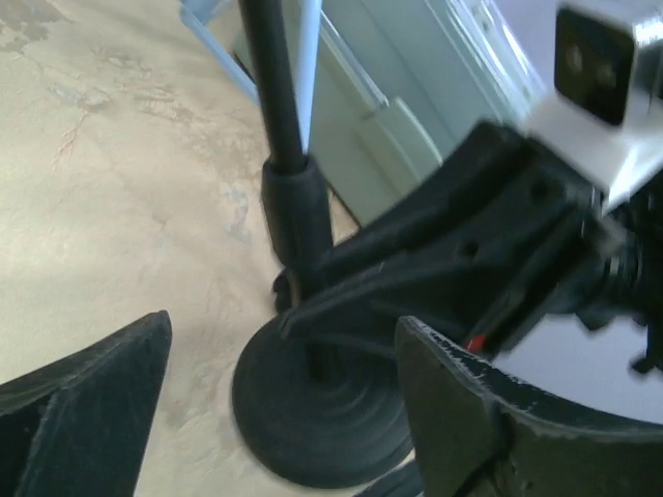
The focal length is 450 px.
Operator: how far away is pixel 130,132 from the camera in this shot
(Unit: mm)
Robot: 357
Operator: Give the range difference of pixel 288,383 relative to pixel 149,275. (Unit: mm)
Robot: -92
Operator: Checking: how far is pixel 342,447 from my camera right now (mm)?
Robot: 215
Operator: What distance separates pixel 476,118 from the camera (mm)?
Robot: 437
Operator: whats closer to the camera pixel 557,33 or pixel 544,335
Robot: pixel 557,33
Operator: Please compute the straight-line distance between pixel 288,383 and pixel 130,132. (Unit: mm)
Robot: 253
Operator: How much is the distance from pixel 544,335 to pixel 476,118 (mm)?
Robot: 344
